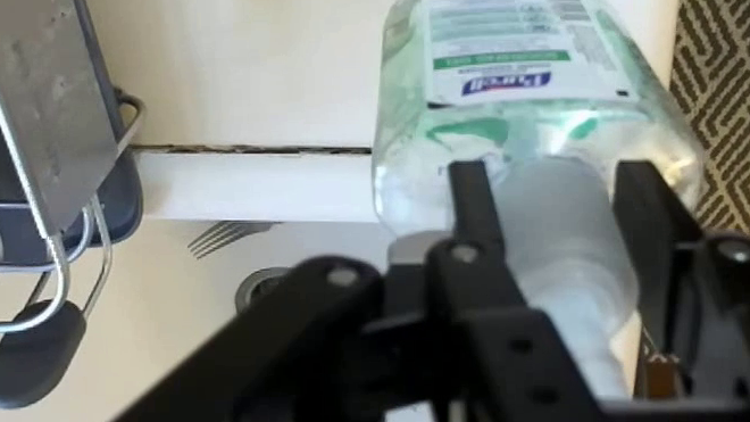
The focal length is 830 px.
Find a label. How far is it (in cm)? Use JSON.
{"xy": [515, 42], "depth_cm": 19.1}
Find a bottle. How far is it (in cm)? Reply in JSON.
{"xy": [525, 91], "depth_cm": 17.2}
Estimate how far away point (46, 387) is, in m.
0.374
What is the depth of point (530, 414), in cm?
8.6
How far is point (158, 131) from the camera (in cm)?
46.0
